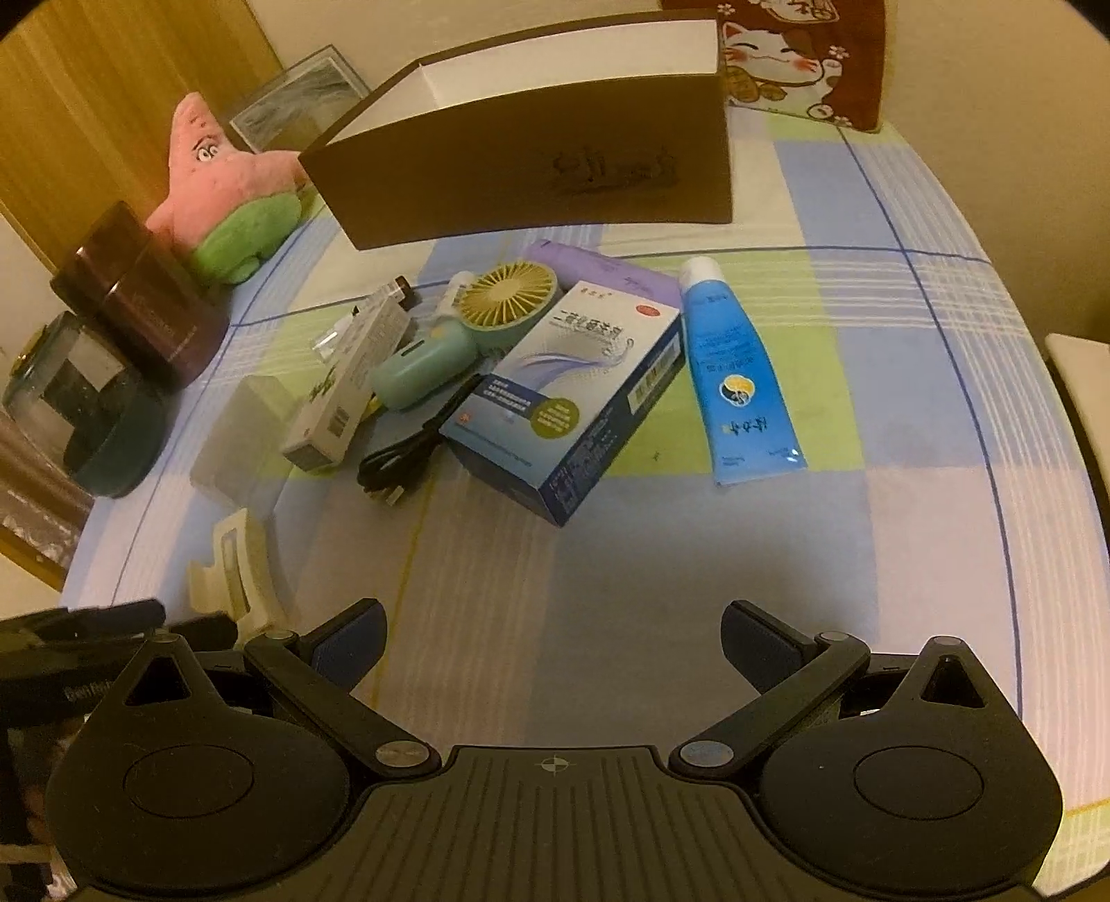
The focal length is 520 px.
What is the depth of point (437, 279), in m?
0.378
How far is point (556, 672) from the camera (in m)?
0.210
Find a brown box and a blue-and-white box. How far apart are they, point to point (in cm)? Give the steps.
Brown box: at (607, 126), depth ≈ 27.8 cm
Blue-and-white box: at (553, 415), depth ≈ 22.9 cm
Difference across the image ≈ 20.2 cm
Depth difference = 27.8 - 22.9 = 4.9 cm
Straight-line distance = sqrt(difference across the image^2 + depth difference^2) = sqrt(20.2^2 + 4.9^2) = 20.8 cm
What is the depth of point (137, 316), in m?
0.346
